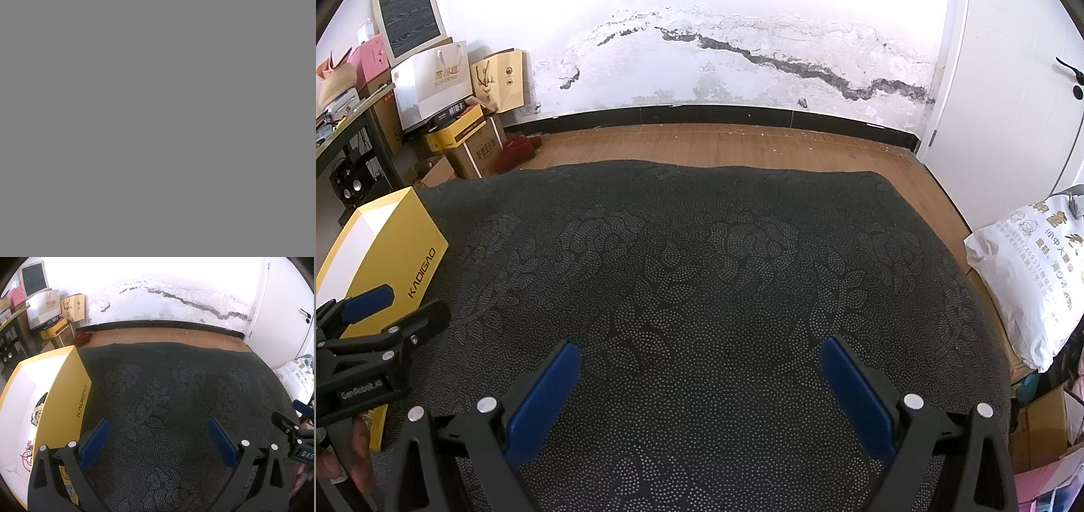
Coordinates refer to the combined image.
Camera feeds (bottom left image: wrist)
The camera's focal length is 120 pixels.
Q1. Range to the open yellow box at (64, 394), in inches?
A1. Approximately 5.8in.

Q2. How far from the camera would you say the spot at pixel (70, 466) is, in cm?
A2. It's roughly 4.2cm from the lens.

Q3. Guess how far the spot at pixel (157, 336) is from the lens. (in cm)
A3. 127.2cm or so.

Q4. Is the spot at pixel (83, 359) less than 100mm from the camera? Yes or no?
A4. no

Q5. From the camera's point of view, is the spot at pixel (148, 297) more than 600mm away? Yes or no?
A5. yes

